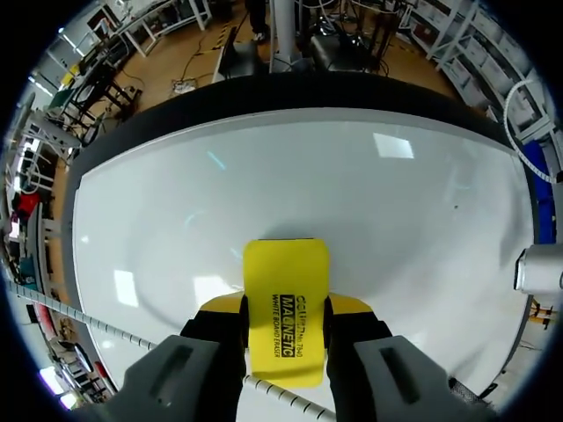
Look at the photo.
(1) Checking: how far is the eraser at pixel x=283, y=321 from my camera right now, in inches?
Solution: Looks like 3.6 inches.
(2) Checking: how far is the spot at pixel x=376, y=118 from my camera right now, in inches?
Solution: Looks like 5.5 inches.
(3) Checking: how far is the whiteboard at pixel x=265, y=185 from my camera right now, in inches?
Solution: Looks like 5.4 inches.
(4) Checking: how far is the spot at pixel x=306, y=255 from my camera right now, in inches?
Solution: Looks like 3.9 inches.
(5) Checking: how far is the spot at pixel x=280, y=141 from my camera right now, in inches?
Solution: Looks like 5.6 inches.
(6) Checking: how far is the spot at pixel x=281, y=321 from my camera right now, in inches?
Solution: Looks like 3.6 inches.
